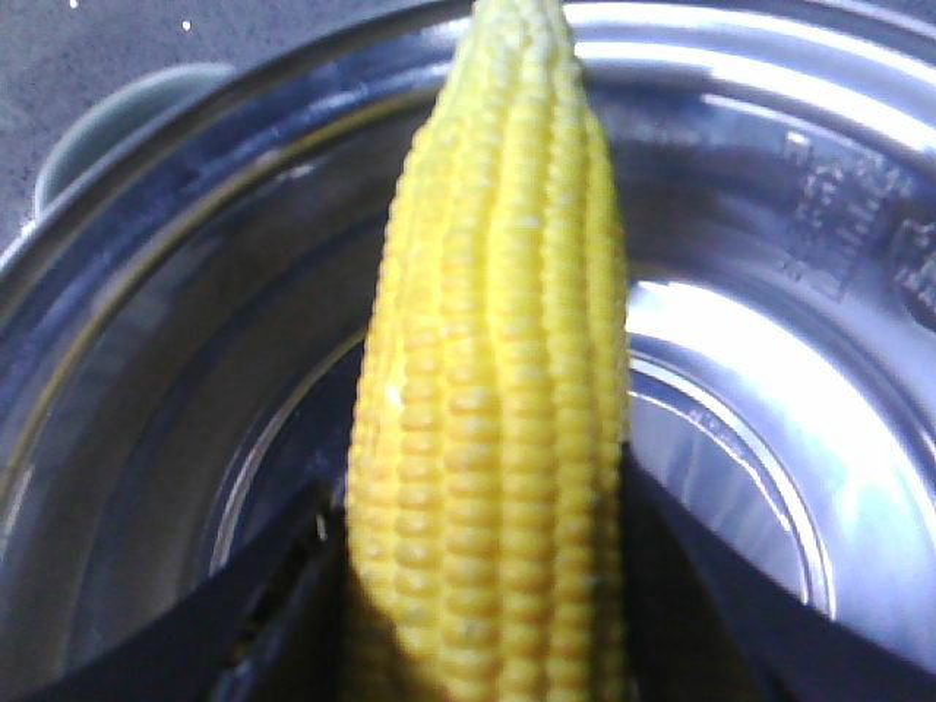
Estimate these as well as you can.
Query: What left-right and up-down translation of the end effector aligns it with the corn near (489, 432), leaving depth alone?
A: 1 mm right, 23 mm down
B: 1 mm right, 23 mm up
Result: B
Query: How far does the camera sit from the corn?
A: 45 mm
B: 67 mm
C: 100 mm
Result: C
